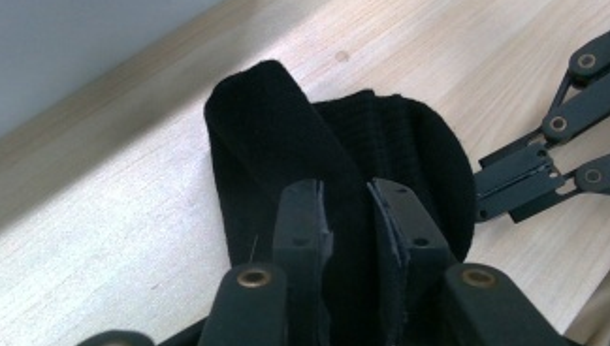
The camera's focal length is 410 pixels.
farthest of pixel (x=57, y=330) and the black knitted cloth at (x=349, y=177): pixel (x=57, y=330)
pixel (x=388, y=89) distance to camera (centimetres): 18.3
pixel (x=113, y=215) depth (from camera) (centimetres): 14.4
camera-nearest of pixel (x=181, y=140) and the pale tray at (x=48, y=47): pale tray at (x=48, y=47)
